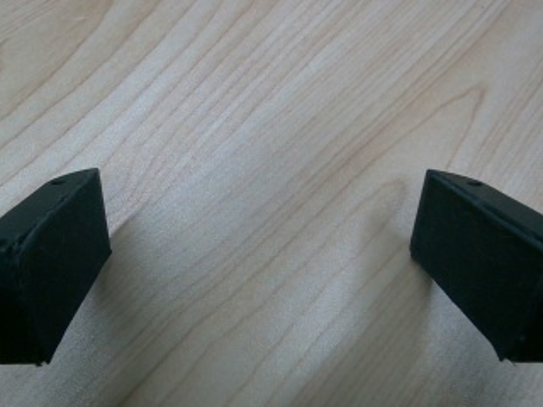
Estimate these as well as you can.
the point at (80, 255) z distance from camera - 3 inches
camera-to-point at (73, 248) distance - 3 inches
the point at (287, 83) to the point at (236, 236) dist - 2 inches
